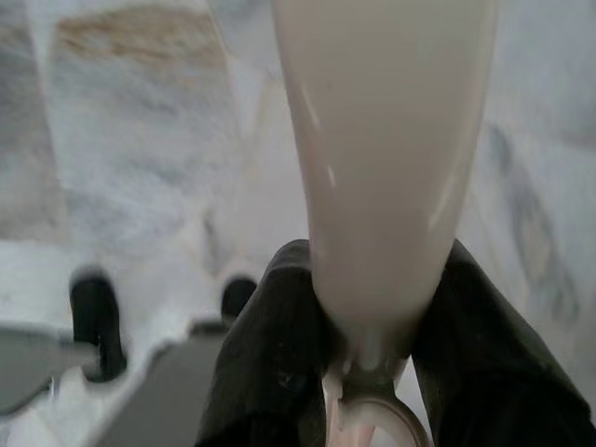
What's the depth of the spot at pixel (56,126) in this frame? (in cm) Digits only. 61.9
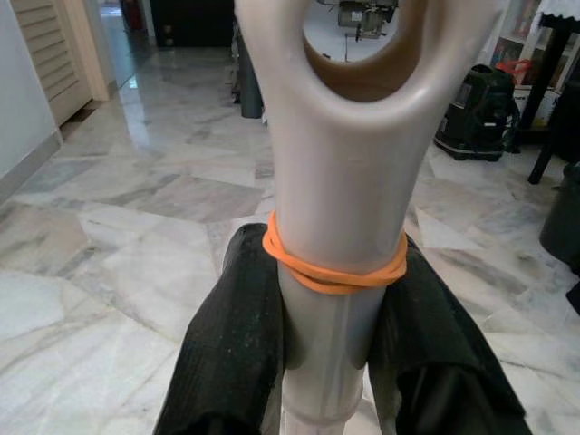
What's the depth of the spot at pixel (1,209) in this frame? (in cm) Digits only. 141.0
